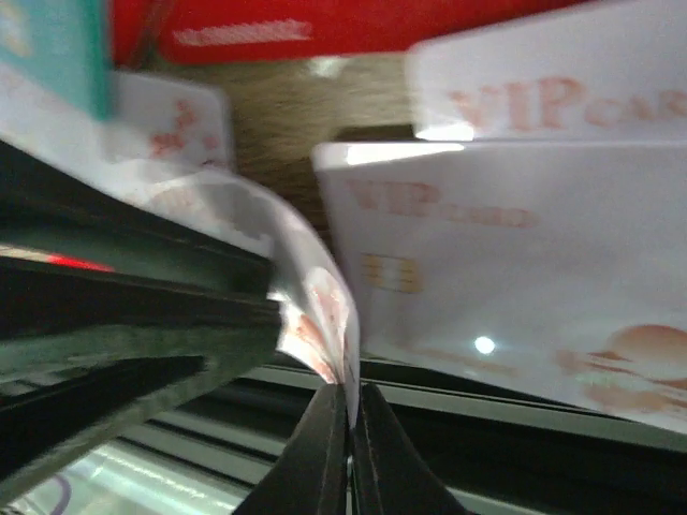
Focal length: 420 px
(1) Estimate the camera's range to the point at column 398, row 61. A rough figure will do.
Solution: 62 mm
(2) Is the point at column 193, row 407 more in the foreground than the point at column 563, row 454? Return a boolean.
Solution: false
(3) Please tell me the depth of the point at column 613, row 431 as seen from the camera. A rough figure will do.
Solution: 84 mm
